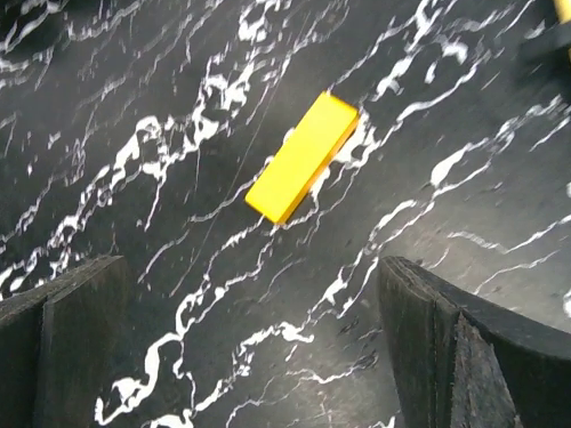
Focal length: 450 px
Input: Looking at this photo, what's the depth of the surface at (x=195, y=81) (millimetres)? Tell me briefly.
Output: 351 mm from the camera.
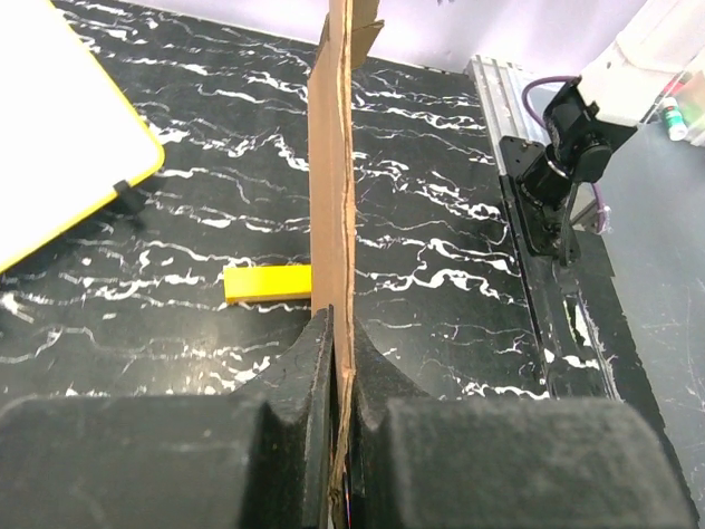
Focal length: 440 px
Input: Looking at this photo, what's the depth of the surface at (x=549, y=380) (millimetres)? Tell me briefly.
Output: 442 mm from the camera.
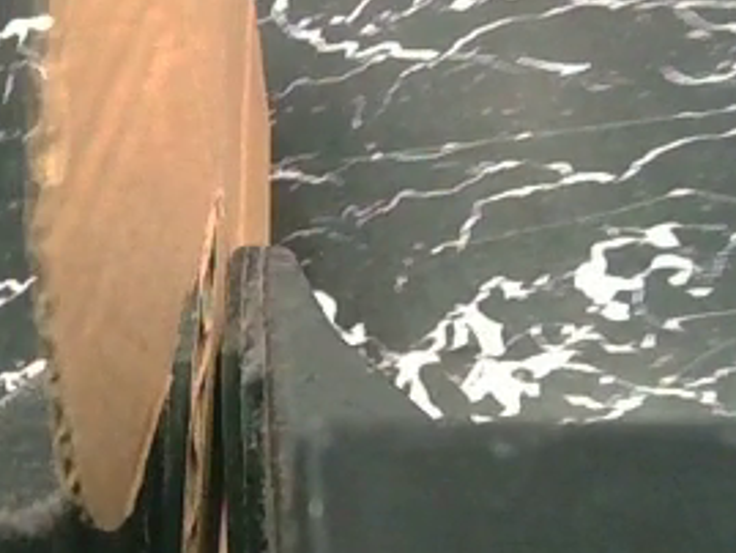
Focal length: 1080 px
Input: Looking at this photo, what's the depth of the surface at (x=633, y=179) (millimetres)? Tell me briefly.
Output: 422 mm from the camera.
